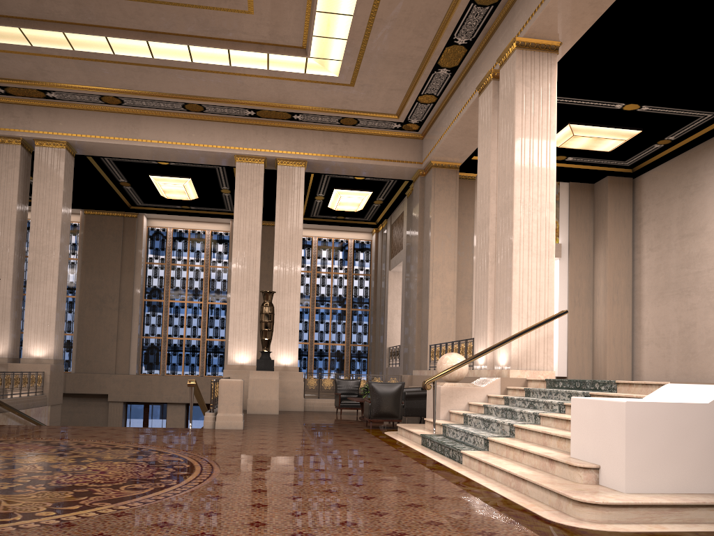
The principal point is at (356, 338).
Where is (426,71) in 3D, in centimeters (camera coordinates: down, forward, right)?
(-551, 1269, 143)

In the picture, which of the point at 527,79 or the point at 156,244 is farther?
the point at 156,244

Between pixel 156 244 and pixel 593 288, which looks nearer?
pixel 593 288

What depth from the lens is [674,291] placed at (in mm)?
14512

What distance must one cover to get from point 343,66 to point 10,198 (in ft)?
28.0

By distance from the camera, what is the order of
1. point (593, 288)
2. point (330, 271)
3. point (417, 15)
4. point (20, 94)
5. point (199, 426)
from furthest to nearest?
point (330, 271) > point (199, 426) > point (593, 288) > point (20, 94) > point (417, 15)

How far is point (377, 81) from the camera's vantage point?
13355 mm

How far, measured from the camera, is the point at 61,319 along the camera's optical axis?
15042 mm

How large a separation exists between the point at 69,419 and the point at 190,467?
1738cm

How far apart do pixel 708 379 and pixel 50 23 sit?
1517 cm

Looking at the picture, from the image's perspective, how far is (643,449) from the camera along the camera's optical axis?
4.49 meters

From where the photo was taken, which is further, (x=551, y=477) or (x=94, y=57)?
(x=94, y=57)

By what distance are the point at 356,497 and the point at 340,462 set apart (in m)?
1.88

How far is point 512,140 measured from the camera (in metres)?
9.75

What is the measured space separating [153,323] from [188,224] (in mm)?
3814

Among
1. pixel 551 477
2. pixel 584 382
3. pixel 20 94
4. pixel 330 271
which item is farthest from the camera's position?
pixel 330 271

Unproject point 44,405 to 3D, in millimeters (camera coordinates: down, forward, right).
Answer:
(1529, 14130, -7177)

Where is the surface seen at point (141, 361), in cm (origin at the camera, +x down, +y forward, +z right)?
(81, 2195, -771)

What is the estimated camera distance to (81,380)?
2069cm

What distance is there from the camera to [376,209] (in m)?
20.6

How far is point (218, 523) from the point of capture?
12.6ft

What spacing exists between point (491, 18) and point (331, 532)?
10097 millimetres

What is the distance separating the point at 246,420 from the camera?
464 inches
